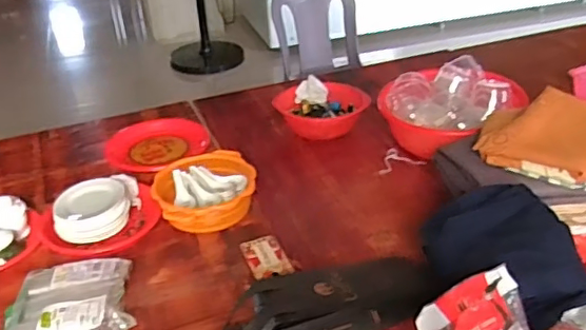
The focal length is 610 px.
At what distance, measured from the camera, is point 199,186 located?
1.32 m

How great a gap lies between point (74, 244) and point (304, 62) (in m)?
1.41

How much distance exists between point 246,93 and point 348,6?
746 millimetres

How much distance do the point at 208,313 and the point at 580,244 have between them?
70.0cm

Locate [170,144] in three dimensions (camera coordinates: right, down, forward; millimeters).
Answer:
(-319, -52, 1581)

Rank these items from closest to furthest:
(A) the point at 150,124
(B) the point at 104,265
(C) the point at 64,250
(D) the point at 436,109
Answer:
(B) the point at 104,265 → (C) the point at 64,250 → (D) the point at 436,109 → (A) the point at 150,124

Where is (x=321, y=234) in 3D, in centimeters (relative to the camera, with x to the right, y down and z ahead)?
(5.8, 13.9, 121.6)

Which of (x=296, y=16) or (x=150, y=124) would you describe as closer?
(x=150, y=124)

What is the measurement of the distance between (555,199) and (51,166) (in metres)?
1.18

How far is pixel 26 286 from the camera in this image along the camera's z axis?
109.8cm

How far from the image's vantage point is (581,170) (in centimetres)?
110.3

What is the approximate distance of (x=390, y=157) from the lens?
1.49m

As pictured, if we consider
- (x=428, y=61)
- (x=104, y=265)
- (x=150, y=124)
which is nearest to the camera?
(x=104, y=265)

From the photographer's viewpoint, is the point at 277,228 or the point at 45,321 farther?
the point at 277,228

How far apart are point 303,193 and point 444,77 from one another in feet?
1.61

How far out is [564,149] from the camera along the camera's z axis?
112.5cm

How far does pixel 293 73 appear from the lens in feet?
8.06

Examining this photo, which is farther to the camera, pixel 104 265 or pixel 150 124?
pixel 150 124

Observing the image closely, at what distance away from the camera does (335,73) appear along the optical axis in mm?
2020

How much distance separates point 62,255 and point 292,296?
0.51m

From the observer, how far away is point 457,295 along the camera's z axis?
2.968 feet

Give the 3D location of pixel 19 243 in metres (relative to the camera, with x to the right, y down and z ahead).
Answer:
(-0.562, 0.160, 1.249)

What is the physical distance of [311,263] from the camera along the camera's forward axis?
117.8 cm
